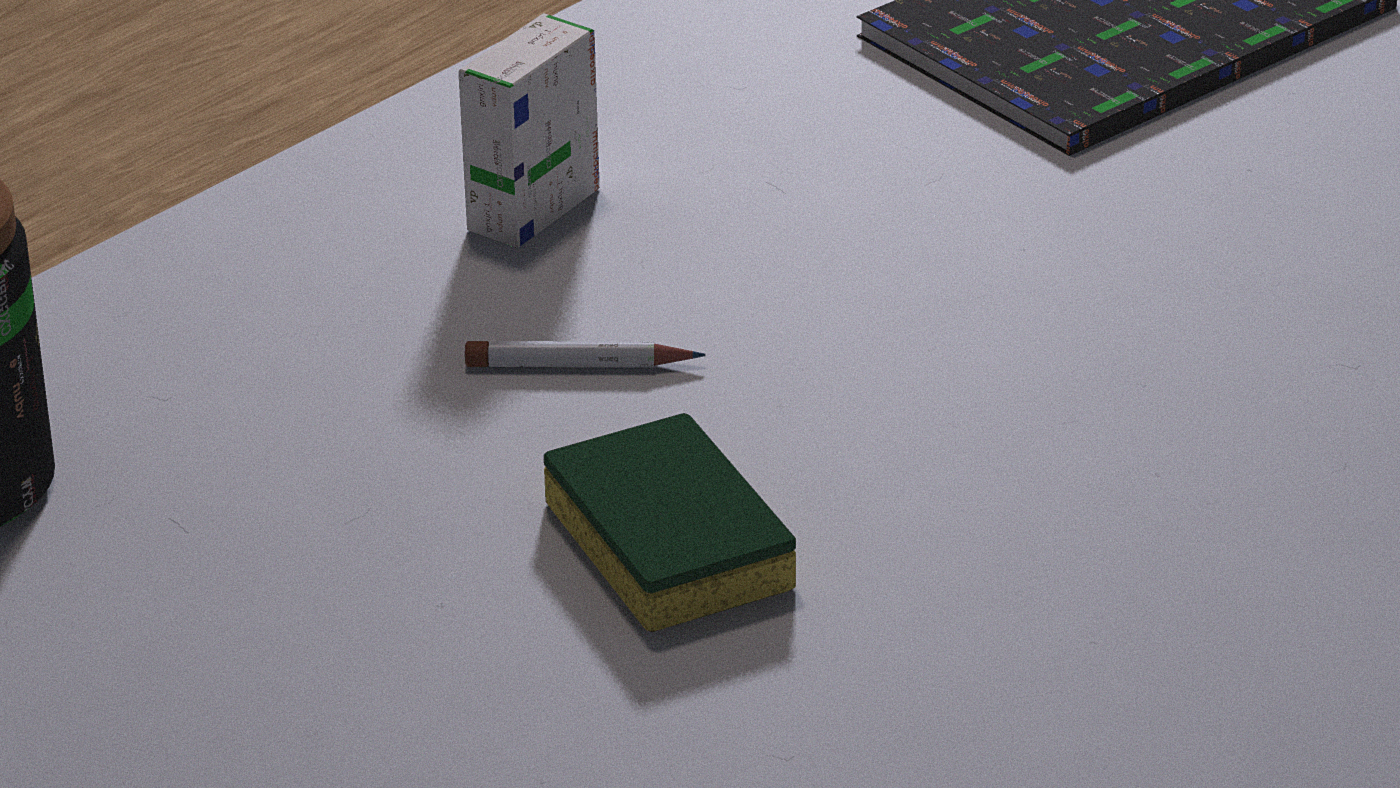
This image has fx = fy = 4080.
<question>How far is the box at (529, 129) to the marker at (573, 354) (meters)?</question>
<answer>0.13</answer>
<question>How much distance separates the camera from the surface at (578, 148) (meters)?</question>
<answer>1.93</answer>
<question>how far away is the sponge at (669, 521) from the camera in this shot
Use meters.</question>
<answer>1.68</answer>
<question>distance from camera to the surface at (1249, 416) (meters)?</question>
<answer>1.79</answer>
